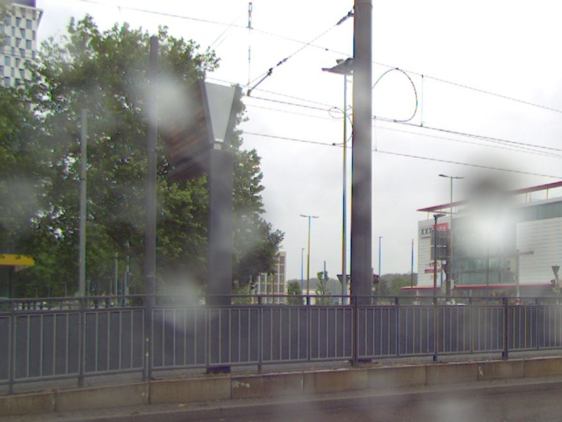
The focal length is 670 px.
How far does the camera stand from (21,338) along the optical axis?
7.32 meters

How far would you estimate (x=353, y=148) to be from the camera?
392 inches

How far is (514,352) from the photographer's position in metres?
10.4

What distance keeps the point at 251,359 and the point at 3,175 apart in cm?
2745

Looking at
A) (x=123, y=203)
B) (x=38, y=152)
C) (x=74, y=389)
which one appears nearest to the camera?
(x=74, y=389)

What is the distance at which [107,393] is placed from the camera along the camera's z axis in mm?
7472

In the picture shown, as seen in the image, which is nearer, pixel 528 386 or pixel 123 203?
pixel 528 386

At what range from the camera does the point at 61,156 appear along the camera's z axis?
43617 mm

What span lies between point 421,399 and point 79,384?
433 centimetres

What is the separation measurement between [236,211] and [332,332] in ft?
102

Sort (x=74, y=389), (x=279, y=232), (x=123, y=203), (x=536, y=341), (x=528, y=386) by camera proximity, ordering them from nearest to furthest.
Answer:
(x=74, y=389) < (x=528, y=386) < (x=536, y=341) < (x=123, y=203) < (x=279, y=232)

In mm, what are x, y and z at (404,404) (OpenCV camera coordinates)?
(1682, 2522, 8779)

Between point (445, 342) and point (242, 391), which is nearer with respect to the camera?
point (242, 391)

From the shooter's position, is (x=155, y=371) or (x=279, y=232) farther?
(x=279, y=232)

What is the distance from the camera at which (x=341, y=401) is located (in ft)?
26.9

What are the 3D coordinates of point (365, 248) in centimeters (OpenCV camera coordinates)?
(125, 52, 967)

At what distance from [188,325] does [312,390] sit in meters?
1.78

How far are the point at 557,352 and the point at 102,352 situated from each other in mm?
7322

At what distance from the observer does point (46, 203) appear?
36717 mm

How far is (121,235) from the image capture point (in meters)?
38.2

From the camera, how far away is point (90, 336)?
25.0 feet

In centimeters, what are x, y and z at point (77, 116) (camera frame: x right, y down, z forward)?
(-225, -99, 787)

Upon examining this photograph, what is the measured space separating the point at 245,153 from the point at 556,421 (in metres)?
32.1
